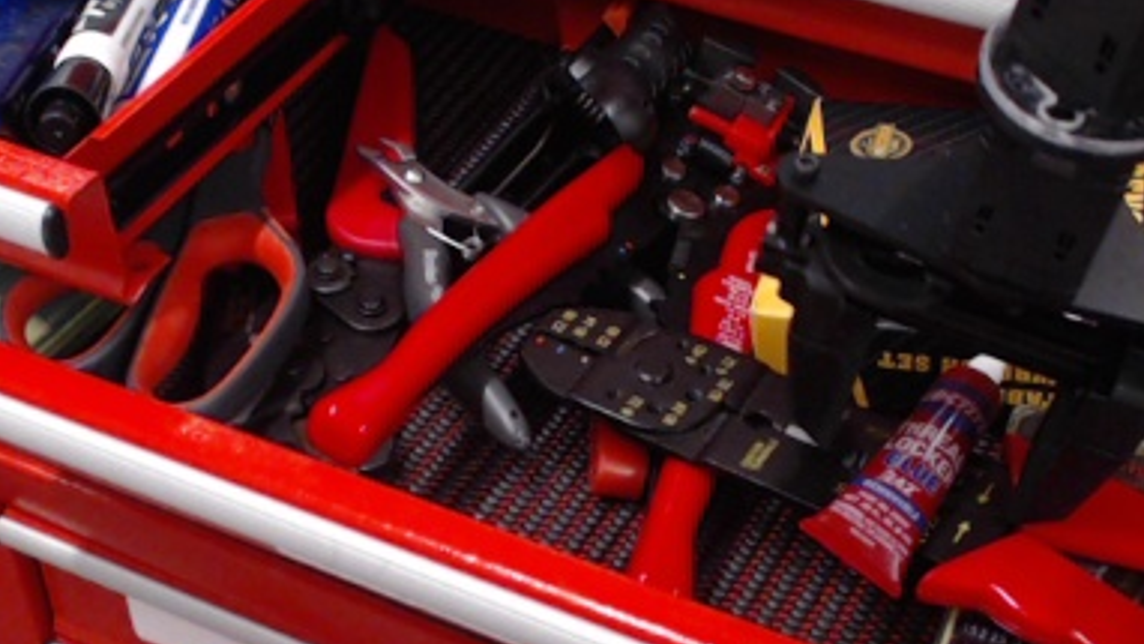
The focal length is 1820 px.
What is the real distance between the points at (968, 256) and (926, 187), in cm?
2.2
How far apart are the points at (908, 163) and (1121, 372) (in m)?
0.062
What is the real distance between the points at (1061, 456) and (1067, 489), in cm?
1.1
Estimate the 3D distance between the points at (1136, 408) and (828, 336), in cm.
6.5
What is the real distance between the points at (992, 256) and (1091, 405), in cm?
4.0
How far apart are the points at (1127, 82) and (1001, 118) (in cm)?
2.7
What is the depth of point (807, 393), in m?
0.406
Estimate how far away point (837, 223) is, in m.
0.383
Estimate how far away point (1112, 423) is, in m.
0.376
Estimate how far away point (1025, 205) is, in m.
0.348
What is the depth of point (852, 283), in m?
0.379
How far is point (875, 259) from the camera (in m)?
0.388
